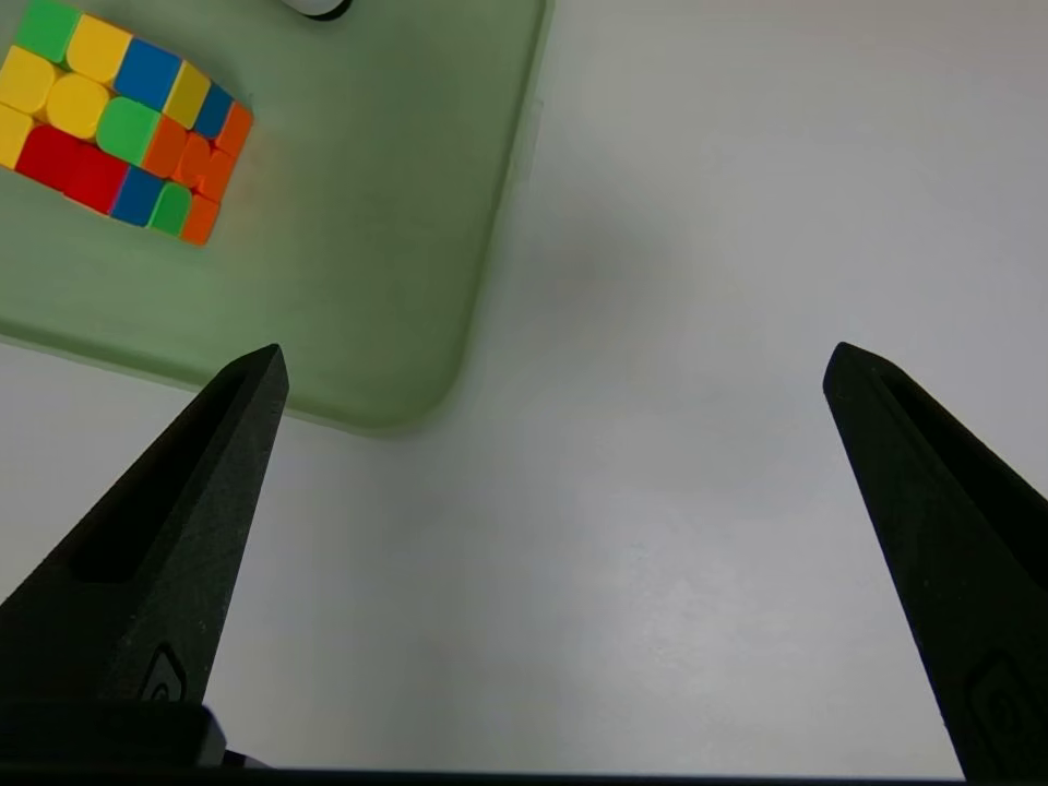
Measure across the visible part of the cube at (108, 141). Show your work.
Real span ~ 5.5 cm
Opposite edges: (80, 203), (154, 43)
Span in pixels = sqrt((154 - 80)**2 + (203 - 43)**2) = 176 px
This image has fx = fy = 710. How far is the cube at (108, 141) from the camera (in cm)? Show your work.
Distance from the camera = focal length * real span / span in pixels = 710 * 5.5 / 176 = 22.2 cm
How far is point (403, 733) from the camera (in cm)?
28.0
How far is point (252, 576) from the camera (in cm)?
28.3
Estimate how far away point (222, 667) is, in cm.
28.5
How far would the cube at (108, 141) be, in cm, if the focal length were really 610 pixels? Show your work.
Distance from the camera = focal length * real span / span in pixels = 610 * 5.5 / 176 = 19.1 cm
